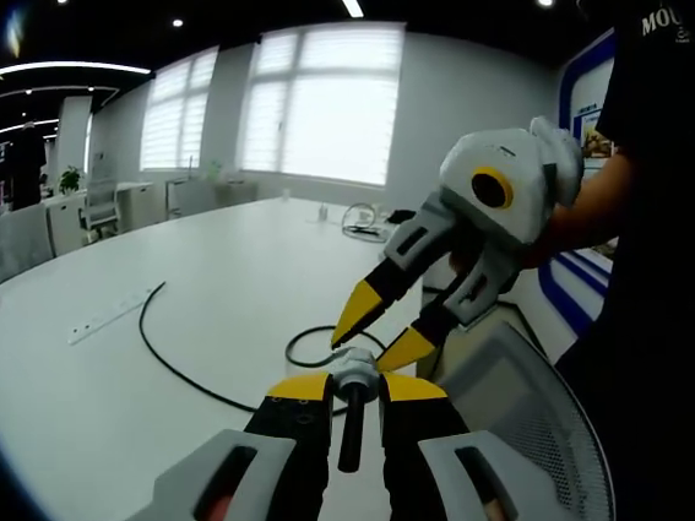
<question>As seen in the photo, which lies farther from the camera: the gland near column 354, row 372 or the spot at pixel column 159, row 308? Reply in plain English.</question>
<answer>In this photo, of the gland near column 354, row 372 and the spot at pixel column 159, row 308, the more distant one is the spot at pixel column 159, row 308.</answer>
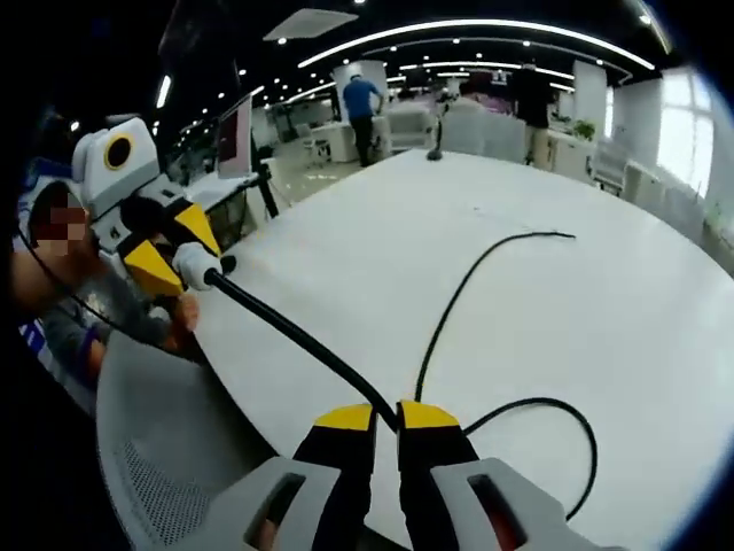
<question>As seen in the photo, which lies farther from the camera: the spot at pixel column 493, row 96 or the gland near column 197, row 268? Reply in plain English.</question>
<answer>In this photo, of the spot at pixel column 493, row 96 and the gland near column 197, row 268, the more distant one is the spot at pixel column 493, row 96.</answer>
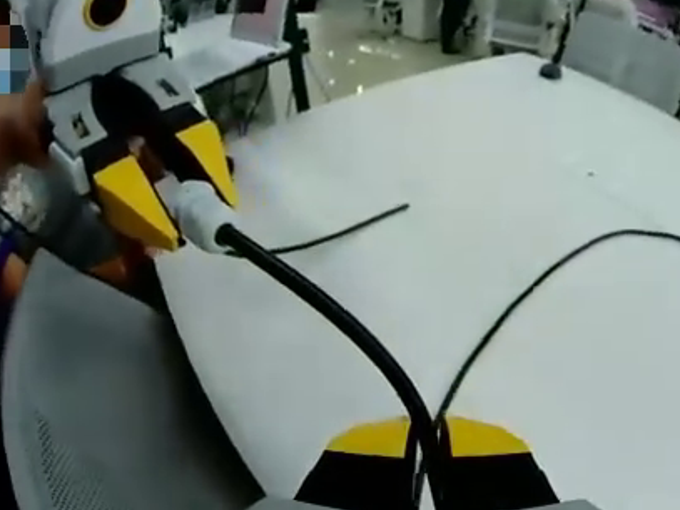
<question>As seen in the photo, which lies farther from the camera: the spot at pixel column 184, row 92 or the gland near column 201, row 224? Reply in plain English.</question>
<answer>In this photo, of the spot at pixel column 184, row 92 and the gland near column 201, row 224, the more distant one is the spot at pixel column 184, row 92.</answer>
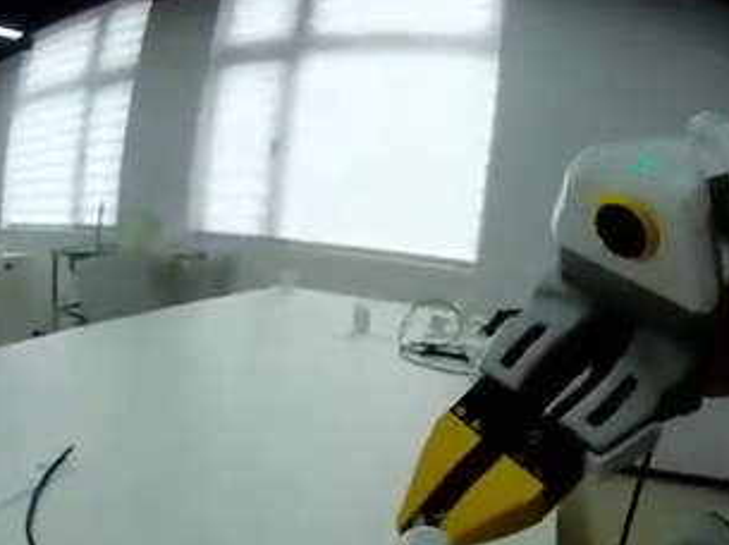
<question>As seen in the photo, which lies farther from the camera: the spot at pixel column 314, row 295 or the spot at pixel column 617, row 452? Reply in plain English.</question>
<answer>In this photo, of the spot at pixel column 314, row 295 and the spot at pixel column 617, row 452, the more distant one is the spot at pixel column 314, row 295.</answer>
